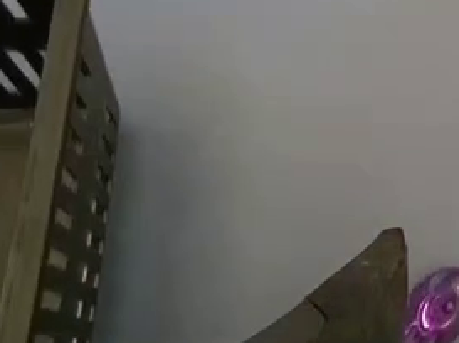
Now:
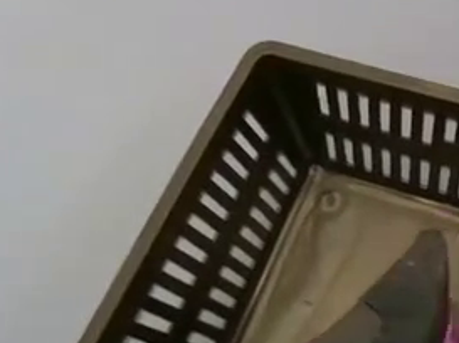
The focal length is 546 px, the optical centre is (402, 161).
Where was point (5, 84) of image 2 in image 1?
out of view
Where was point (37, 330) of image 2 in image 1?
out of view
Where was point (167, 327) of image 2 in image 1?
out of view
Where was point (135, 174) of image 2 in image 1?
out of view
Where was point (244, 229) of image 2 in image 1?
out of view
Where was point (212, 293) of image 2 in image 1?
out of view
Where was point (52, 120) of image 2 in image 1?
out of view
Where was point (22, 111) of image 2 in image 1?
out of view
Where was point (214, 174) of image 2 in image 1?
out of view
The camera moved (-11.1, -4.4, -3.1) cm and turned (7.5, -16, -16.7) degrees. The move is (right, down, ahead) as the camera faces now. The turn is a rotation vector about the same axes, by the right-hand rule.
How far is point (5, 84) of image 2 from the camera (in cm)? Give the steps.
Same point in image 1: out of view, so can't triangulate
Estimated depth ~ 22.6 cm
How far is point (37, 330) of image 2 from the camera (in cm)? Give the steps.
Same point in image 1: out of view, so can't triangulate
Estimated depth ~ 18.1 cm
